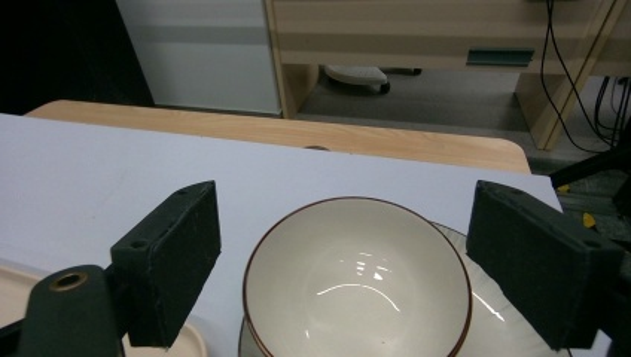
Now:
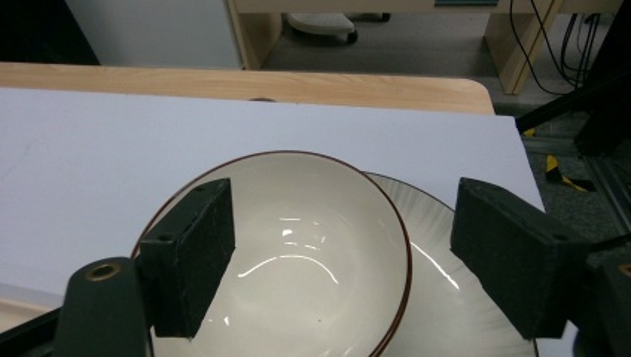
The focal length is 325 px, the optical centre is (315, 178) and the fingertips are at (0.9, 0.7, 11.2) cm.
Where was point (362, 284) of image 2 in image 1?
[422, 313]
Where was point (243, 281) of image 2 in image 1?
[315, 303]
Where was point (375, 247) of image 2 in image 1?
[435, 281]
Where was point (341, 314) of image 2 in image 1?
[402, 339]
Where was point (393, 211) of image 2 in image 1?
[453, 251]
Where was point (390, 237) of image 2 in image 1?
[449, 275]
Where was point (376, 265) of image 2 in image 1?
[436, 296]
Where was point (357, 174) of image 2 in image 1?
[419, 219]
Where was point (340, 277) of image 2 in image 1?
[400, 306]
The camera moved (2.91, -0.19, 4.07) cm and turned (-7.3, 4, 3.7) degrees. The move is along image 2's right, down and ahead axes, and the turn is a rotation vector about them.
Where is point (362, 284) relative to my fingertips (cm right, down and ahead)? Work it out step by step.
Same point in image 1: (422, 313)
Lens distortion: small
Without the rotation = (422, 313) rotated by (7.3, -4, -3.7) degrees = (400, 259)
Parallax in x = 400 - 362 = 38 px
Pixels from centre = 400 - 315 = 85 px
Depth = (focal length · move right - pixels from centre · move ahead) / parallax = (325 · 2.91 - 85 · 4.07) / 38 = (945.75 - 345.95) / 38 = 599.8 / 38 = 15.8 cm
Right of the camera = (x - centre x) · depth / focal length = (362 - 315) · 15.8 / 325 = 2.3 cm
Down from the camera = (y - centre y) · depth / focal length = (284 - 178) · 15.8 / 325 = 5.2 cm
Offset = (right, down, depth) - fingertips = (2.3, 5.2, 15.8) - (0.9, 0.7, 11.2) = (1.4, 4.5, 4.6) cm
Would closing now pinch that exact spot? no
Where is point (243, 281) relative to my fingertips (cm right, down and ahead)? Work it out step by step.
Same point in image 1: (315, 303)
Lens distortion: small
Without the rotation = (315, 303) rotated by (7.3, -4, -3.7) degrees = (299, 258)
Parallax in x = 299 - 243 = 56 px
Pixels from centre = 299 - 315 = -16 px
Depth = (focal length · move right - pixels from centre · move ahead) / parallax = (325 · 2.91 - (-16) · 4.07) / 56 = (945.75 - (-65.12)) / 56 = 1010.87 / 56 = 18.1 cm
Right of the camera = (x - centre x) · depth / focal length = (243 - 315) · 18.1 / 325 = -4.0 cm
Down from the camera = (y - centre y) · depth / focal length = (281 - 178) · 18.1 / 325 = 5.7 cm
Offset = (right, down, depth) - fingertips = (-4.0, 5.7, 18.1) - (0.9, 0.7, 11.2) = (-4.9, 5.0, 6.9) cm
Would closing now pinch that exact spot? no
